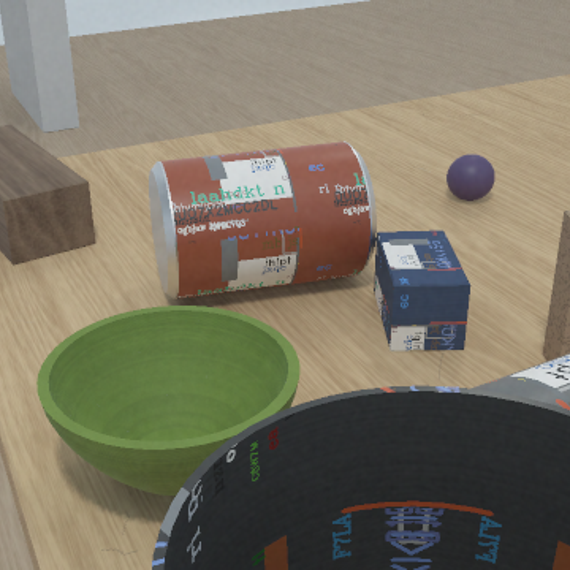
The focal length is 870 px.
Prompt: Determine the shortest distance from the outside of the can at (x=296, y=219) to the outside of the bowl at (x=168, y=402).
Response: 65 millimetres

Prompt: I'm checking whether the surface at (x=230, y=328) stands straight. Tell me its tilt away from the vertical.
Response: 14 degrees

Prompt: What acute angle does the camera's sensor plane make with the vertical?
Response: 27 degrees

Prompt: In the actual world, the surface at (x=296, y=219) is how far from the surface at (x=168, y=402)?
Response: 126 millimetres

